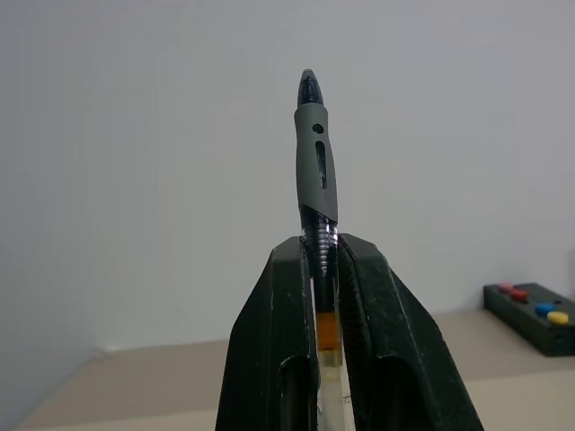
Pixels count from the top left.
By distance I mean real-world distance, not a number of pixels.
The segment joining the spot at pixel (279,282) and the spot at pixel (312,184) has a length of 4 cm.
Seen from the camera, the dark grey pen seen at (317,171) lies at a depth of 10 cm.
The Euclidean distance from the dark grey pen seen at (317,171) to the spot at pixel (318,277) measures 3 cm.
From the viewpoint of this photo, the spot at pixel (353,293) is 7 cm away.
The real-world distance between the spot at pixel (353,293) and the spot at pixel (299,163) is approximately 5 cm.
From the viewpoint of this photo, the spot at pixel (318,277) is 9 cm away.
